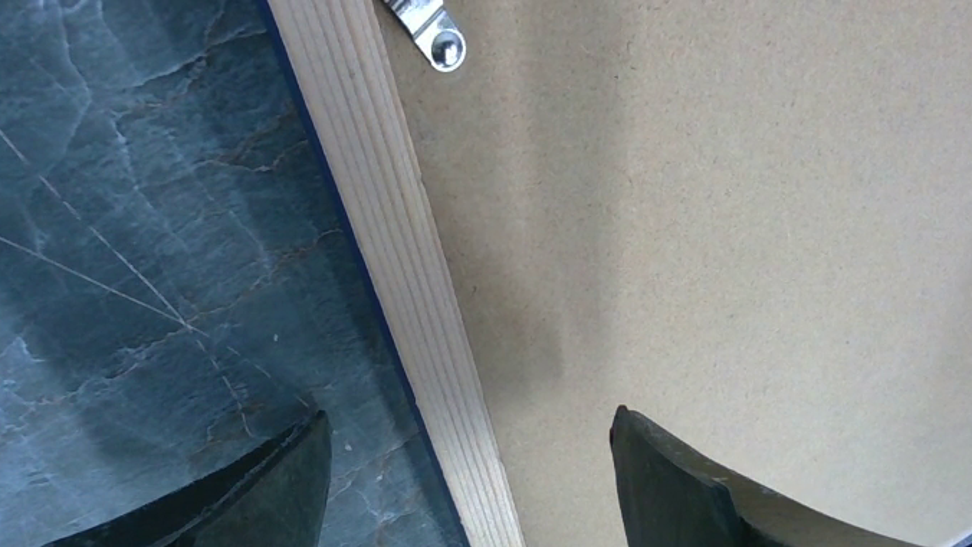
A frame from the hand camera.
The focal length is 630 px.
Prompt: Is the gap between the fingertips and the small metal clip at (437, 36) smaller than 1.8 inches? Answer yes or no.
Response: No.

